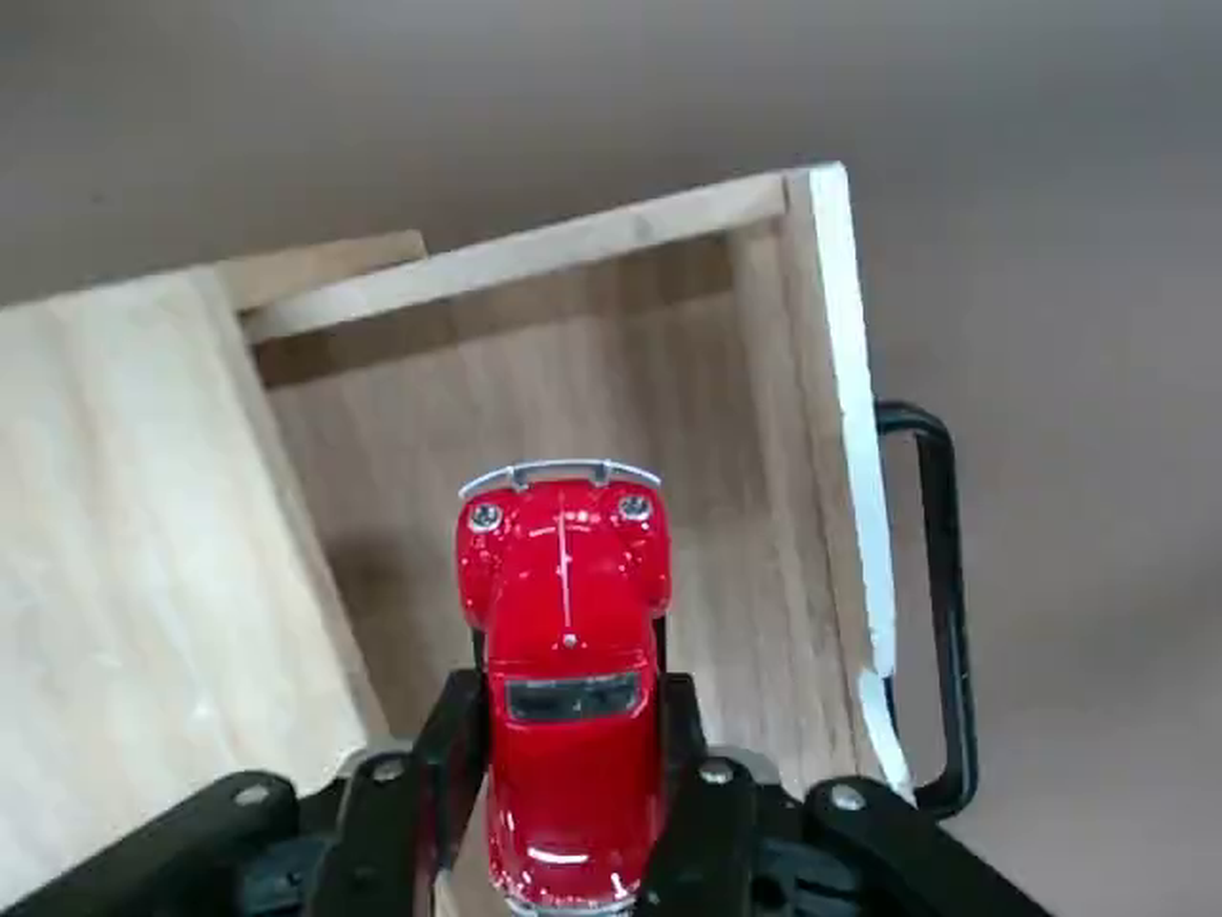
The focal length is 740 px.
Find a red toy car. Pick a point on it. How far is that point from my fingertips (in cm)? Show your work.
Where the fingertips would meet: at (575, 709), depth ≈ 15.6 cm
Red toy car: at (562, 539), depth ≈ 15.3 cm
Ahead = object depth − fingertip depth = 15.3 − 15.6 = -0.3 cm
Right of the fingertips ≈ -0.2 cm
Down from the fingertips ≈ -3.6 cm
Total distance = √(ahead² + right² + down²) = √((-0.3)² + (-0.2)² + (-3.6)²) = 3.6 cm
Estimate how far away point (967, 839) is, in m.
0.468
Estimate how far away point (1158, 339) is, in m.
0.365
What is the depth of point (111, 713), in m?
0.187
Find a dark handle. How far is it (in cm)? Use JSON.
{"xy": [944, 797], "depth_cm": 28.3}
